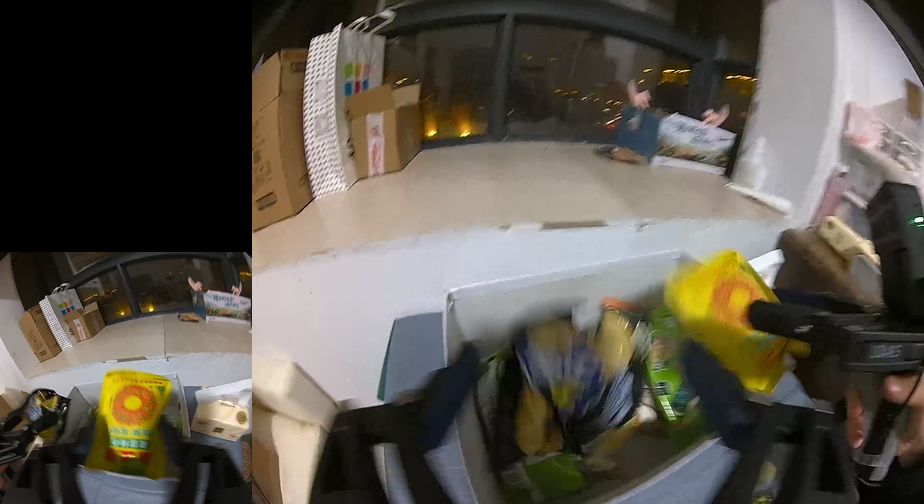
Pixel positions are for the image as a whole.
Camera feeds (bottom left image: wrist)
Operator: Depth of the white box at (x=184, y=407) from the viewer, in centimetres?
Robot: 18.0 cm
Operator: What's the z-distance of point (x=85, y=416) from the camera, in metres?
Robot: 0.345 m
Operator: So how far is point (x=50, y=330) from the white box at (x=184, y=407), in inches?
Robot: 32.6 in
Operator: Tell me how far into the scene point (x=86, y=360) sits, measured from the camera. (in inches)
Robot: 16.6 in
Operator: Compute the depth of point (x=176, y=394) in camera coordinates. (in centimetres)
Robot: 26.6 cm
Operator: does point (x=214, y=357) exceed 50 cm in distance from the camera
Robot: No
